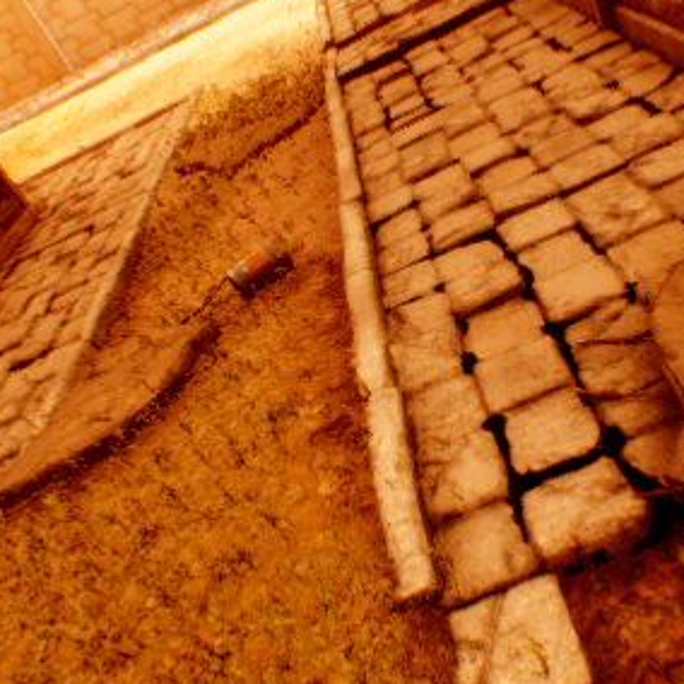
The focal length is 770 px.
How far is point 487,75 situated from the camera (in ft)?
45.4

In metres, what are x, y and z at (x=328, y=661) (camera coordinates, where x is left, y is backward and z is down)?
(0.07, -5.48, 2.21)

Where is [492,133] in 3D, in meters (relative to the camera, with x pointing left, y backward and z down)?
(-2.35, -11.60, -3.23)

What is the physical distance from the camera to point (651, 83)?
1045 cm

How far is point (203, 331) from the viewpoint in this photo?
1074 centimetres

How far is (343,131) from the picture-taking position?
1470 centimetres

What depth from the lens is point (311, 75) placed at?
20.8m

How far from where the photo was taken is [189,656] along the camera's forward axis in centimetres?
614

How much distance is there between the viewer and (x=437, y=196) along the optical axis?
34.8ft

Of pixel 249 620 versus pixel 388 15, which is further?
pixel 388 15

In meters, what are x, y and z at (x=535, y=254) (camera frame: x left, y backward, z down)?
(-2.19, -8.45, -1.00)

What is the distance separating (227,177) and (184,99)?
12.4 m

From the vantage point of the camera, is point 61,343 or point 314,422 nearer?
point 314,422

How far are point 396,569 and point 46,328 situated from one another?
12.0m

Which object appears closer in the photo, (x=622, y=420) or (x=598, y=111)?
(x=622, y=420)

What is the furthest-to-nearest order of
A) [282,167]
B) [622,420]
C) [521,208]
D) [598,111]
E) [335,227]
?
[282,167]
[335,227]
[598,111]
[521,208]
[622,420]

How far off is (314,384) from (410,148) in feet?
20.1

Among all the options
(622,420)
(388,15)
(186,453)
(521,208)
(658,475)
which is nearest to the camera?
(658,475)

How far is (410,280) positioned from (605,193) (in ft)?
8.21

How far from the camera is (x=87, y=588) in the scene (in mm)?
6959

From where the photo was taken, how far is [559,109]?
1118 cm

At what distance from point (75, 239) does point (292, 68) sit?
9064mm

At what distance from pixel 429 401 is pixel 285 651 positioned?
8.59 feet
